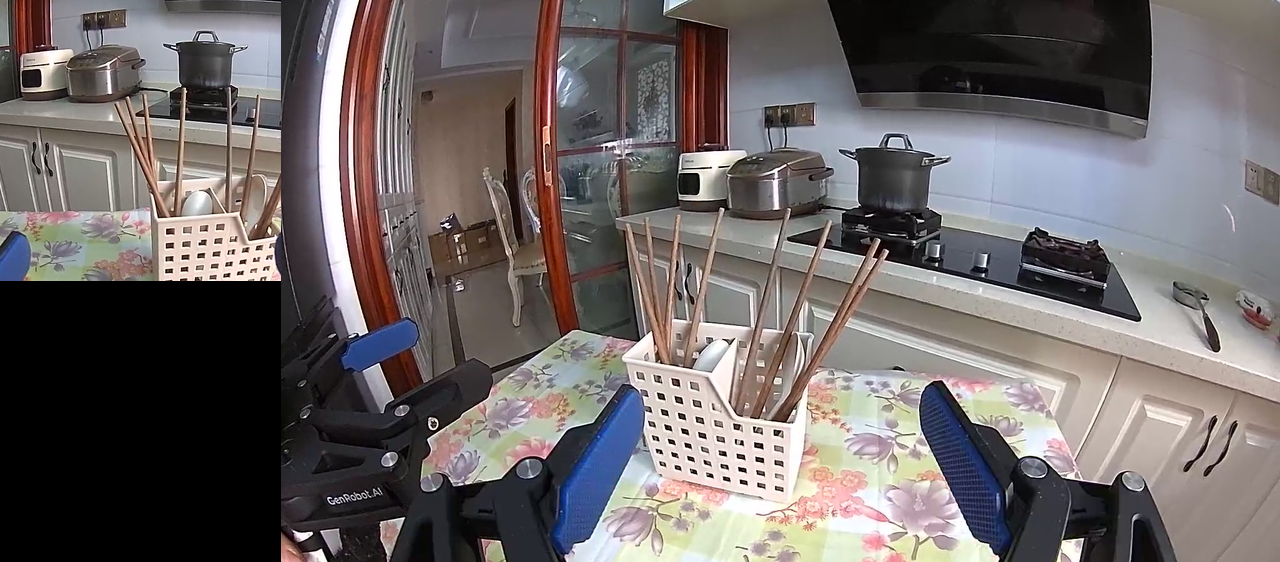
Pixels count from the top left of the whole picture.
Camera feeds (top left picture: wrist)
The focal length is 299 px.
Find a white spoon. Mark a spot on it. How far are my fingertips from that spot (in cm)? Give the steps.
Where the fingertips would meet: at (152, 229), depth ≈ 13.1 cm
White spoon: at (196, 204), depth ≈ 34.3 cm
Ahead = object depth − fingertip depth = 34.3 − 13.1 = 21.2 cm
Right of the fingertips ≈ 5.2 cm
Down from the fingertips ≈ 2.8 cm
Straight-line distance = √(ahead² + right² + down²) = √(21.2² + 5.2² + 2.8²) = 22.0 cm
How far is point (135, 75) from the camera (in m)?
1.246
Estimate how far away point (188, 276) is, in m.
0.308
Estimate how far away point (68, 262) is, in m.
0.421
